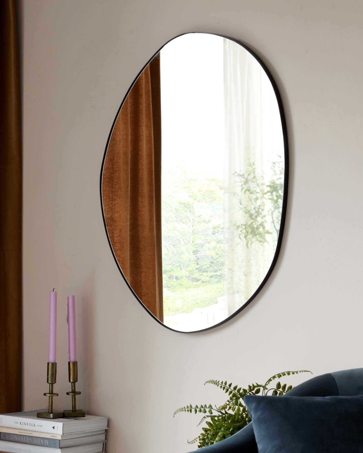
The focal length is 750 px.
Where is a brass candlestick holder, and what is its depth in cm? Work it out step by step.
Pixel: (73, 392)
Endpoints: (72, 362), (73, 417)
Apparent span = √((73 − 72)² + (417 − 362)²) = 55 px
Physical span ≈ 17.3 cm
Depth = focal length × physical span / apparent span = 750 × 17.3 / 55 = 235.9 cm
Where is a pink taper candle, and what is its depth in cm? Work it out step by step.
Pixel: (52, 325)
Endpoints: (51, 362), (52, 291)
Apparent span = √((52 − 51)² + (362 − 291)²) = 71 px
Physical span ≈ 22.3 cm
Depth = focal length × physical span / apparent span = 750 × 22.3 / 71 = 235.6 cm
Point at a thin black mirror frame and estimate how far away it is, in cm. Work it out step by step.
Pixel: (283, 197)
Endpoints: (193, 333), (231, 38)
Apparent span = √((231 − 193)² + (333 − 38)²) = 297 px
Physical span ≈ 79.7 cm
Depth = focal length × physical span / apparent span = 750 × 79.7 / 297 = 201.3 cm
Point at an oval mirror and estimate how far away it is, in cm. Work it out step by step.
Pixel: (198, 182)
Endpoints: (186, 330), (207, 35)
Apparent span = √((207 − 186)² + (330 − 35)²) = 296 px
Physical span ≈ 85.7 cm
Depth = focal length × physical span / apparent span = 750 × 85.7 / 296 = 217.1 cm
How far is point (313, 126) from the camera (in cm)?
198.0
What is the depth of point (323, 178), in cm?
195.7
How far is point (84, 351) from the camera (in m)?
2.438
